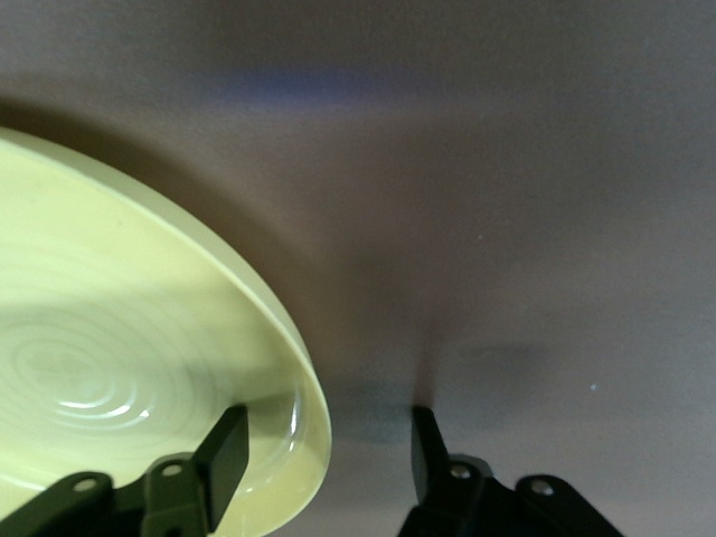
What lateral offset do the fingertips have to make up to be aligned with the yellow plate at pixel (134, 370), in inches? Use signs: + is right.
-2.4
